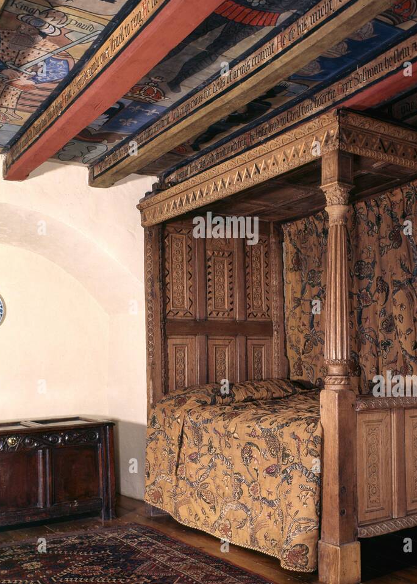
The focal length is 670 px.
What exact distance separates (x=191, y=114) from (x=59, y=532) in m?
3.37

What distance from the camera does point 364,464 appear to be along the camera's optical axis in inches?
160

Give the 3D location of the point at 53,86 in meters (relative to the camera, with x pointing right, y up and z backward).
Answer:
(-1.04, 1.38, -4.45)

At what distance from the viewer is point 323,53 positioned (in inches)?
146

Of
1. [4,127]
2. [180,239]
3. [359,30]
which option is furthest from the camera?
[180,239]

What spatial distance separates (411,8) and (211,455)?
3318mm

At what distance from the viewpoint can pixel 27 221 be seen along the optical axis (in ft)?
20.1

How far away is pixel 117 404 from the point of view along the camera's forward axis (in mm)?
6849

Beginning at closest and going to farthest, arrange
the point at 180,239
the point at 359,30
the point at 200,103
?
1. the point at 359,30
2. the point at 200,103
3. the point at 180,239

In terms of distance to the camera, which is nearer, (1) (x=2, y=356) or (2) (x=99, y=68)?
(2) (x=99, y=68)

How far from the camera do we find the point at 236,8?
331 centimetres

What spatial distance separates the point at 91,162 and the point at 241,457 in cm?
308

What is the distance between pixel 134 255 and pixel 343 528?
334 cm

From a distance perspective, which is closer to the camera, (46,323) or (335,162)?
(335,162)

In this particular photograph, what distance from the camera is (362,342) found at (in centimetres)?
529

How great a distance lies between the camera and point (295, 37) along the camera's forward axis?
3426 millimetres

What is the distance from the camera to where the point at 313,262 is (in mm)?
6260

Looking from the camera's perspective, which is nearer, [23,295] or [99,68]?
[99,68]

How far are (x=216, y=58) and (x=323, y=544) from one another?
292 cm

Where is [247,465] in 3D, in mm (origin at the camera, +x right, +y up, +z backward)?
(268, -1176, -4598)

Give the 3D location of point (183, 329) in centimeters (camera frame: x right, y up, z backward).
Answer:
(-23, -36, -638)

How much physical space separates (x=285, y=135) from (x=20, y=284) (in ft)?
11.3

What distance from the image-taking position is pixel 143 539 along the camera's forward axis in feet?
16.7
